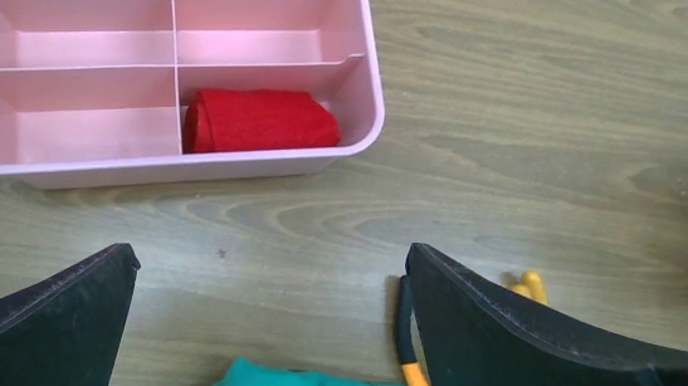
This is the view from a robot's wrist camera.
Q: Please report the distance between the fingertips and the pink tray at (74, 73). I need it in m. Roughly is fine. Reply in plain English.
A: Measured from the fingertips, the pink tray is 0.20 m away.
